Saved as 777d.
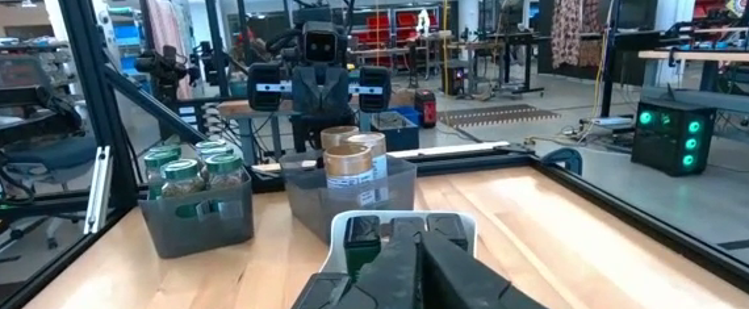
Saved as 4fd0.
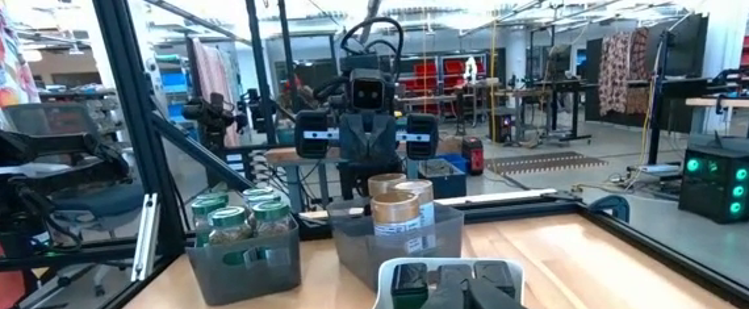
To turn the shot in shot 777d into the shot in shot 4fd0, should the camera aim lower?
No.
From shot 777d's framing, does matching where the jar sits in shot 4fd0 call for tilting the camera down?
No.
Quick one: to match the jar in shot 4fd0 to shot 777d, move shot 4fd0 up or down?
Up.
